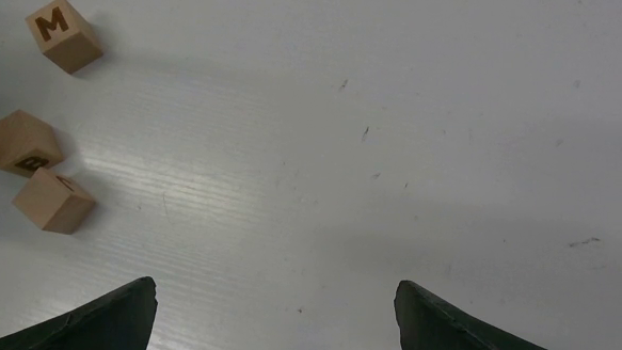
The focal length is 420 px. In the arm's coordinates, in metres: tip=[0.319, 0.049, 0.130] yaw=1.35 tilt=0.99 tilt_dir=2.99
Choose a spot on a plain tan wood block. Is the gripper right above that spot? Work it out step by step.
Plain tan wood block: at (65, 38)
Spot straight below the gripper: (303, 286)
Gap right in the picture: about -0.149 m
Gap up in the picture: about 0.158 m
Picture right, in the arm's axes = (cos(yaw), sin(yaw)) = (cos(1.35), sin(1.35)) = (0.219, 0.976)
Picture up, in the arm's axes = (-sin(yaw), cos(yaw)) = (-0.976, 0.219)
Move = gap right * picture right + gap up * picture up = -0.149 * (0.219, 0.976) + 0.158 * (-0.976, 0.219) = (-0.187, -0.111) m
Target = tip + move = (0.319, 0.049) + (-0.187, -0.111) = (0.132, -0.062) m
Length of the move = sqrt((-0.187)^2 + (-0.111)^2) = 0.217 m
Lined up (within 0.02 m)? 0.217 >= 0.02, so no
